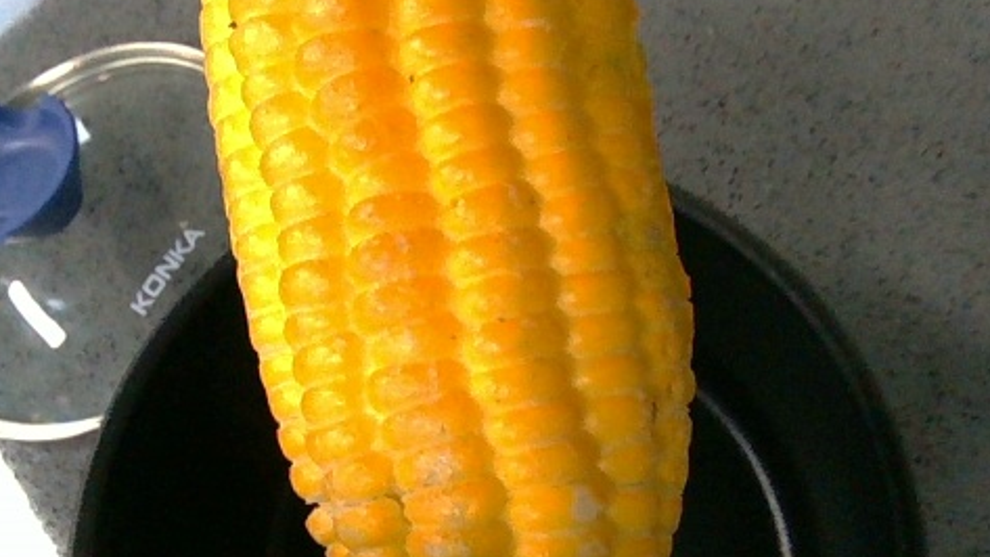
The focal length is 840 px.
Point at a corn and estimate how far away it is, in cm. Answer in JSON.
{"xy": [463, 281], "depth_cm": 7.3}
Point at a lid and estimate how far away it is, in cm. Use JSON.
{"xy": [72, 214], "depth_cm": 28.5}
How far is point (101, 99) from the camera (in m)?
0.347
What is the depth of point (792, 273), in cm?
16.1
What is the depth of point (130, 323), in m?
0.300
